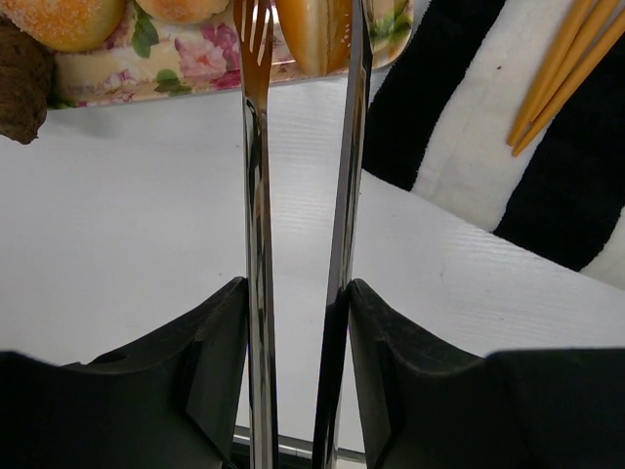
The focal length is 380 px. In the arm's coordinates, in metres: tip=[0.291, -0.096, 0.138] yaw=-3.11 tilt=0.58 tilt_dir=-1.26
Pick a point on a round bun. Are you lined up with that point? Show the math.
Round bun: pixel (65, 24)
Going straight down, the gripper lands at: (339, 205)
Gap right in the picture: about -0.155 m
Gap up in the picture: about 0.112 m
Picture right, in the arm's axes = (cos(yaw), sin(yaw)) = (cos(-3.11), sin(-3.11)) = (-1.000, -0.032)
Picture up, in the arm's axes = (-sin(yaw), cos(yaw)) = (0.032, -1.000)
Move = gap right * picture right + gap up * picture up = -0.155 * (-1.000, -0.032) + 0.112 * (0.032, -1.000) = (0.159, -0.107) m
New position = tip + move = (0.291, -0.096) + (0.159, -0.107) = (0.450, -0.203) m
Distance to move = sqrt(0.159^2 + (-0.107)^2) = 0.192 m
Lined up (within 0.02 m)? 0.192 >= 0.02, so no
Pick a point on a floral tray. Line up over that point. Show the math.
Floral tray: pixel (152, 59)
Going straight down, the gripper lands at: (339, 205)
Gap right in the picture: about -0.123 m
Gap up in the picture: about 0.097 m
Picture right, in the arm's axes = (cos(yaw), sin(yaw)) = (cos(-3.11), sin(-3.11)) = (-1.000, -0.032)
Picture up, in the arm's axes = (-sin(yaw), cos(yaw)) = (0.032, -1.000)
Move = gap right * picture right + gap up * picture up = -0.123 * (-1.000, -0.032) + 0.097 * (0.032, -1.000) = (0.126, -0.093) m
New position = tip + move = (0.291, -0.096) + (0.126, -0.093) = (0.417, -0.189) m
Distance to move = sqrt(0.126^2 + (-0.093)^2) = 0.157 m
Lined up already (within 0.02 m)? 0.157 >= 0.02, so no
